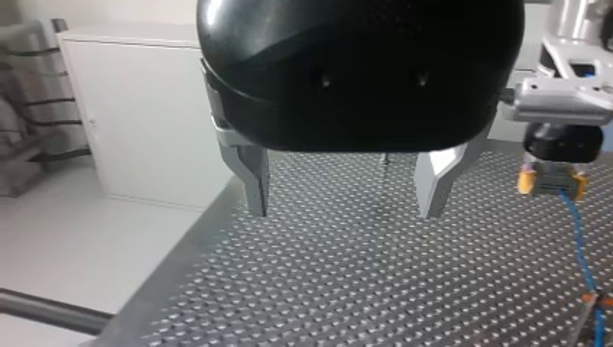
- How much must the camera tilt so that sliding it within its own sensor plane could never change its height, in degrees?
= 59
